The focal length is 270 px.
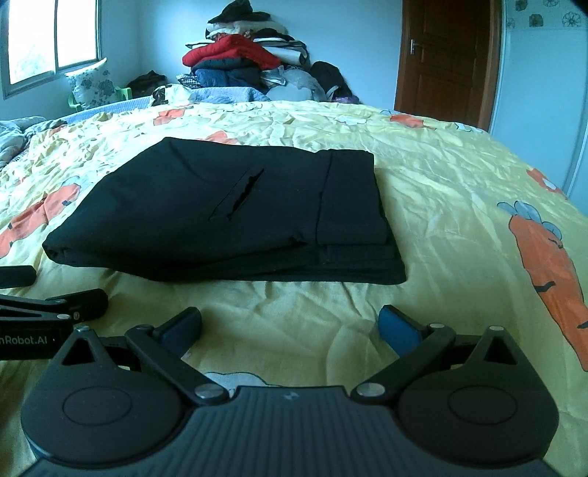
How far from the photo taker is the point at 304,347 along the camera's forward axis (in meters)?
0.132

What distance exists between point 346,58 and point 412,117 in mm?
1872

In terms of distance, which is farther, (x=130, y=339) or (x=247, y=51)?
(x=247, y=51)

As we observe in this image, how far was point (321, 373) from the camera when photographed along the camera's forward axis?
0.121 meters

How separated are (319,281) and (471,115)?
2.576 m

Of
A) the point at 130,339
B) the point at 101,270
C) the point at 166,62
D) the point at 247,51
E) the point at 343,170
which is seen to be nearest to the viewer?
the point at 130,339

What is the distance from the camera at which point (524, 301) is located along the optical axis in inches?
5.65

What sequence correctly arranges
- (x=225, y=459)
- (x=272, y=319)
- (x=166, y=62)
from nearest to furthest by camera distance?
1. (x=225, y=459)
2. (x=272, y=319)
3. (x=166, y=62)

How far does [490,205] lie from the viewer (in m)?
0.240

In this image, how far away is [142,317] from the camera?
0.473 feet

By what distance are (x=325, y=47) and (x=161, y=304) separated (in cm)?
246.6

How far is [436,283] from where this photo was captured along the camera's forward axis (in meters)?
0.163

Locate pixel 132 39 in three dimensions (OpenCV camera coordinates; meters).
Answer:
(-1.674, -2.166, 1.867)

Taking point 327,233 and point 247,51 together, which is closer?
point 327,233

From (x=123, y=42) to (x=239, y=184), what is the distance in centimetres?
306.0

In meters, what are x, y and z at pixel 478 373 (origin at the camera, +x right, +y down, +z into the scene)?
(0.048, 0.033, 0.054)

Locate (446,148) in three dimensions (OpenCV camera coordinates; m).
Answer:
(0.254, -0.162, 0.382)

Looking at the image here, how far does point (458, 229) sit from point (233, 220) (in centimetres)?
18.8

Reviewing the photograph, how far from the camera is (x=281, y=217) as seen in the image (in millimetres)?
176

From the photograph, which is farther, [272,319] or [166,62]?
[166,62]

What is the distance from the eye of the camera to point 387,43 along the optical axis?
1.737 m

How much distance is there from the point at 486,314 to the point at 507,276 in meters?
0.053

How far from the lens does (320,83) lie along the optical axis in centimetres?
189.6
